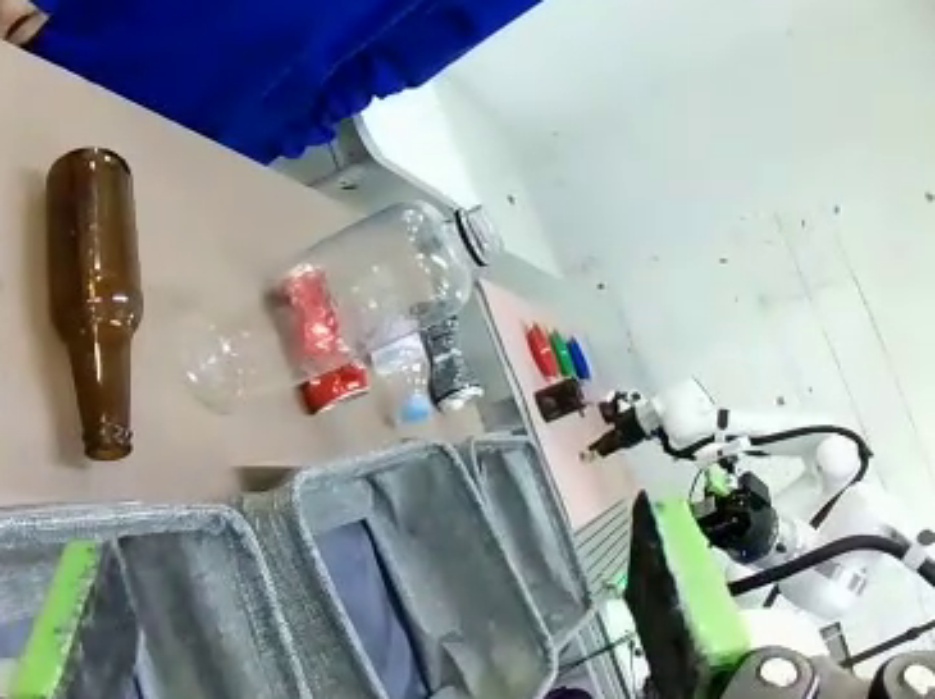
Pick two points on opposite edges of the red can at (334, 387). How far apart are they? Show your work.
Real size ≈ 5.8 cm
Edge pixels: (303, 401), (367, 374)
Apparent size = √((367 − 303)² + (401 − 374)²) = 69 px
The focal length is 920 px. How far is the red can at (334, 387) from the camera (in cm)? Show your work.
Depth = focal length × real size / apparent size = 920 × 5.8 / 69 = 77.3 cm
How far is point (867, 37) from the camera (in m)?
2.995
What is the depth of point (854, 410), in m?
3.003
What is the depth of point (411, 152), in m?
1.438
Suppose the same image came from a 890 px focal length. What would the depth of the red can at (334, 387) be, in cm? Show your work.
Depth = focal length × real size / apparent size = 890 × 5.8 / 69 = 74.8 cm
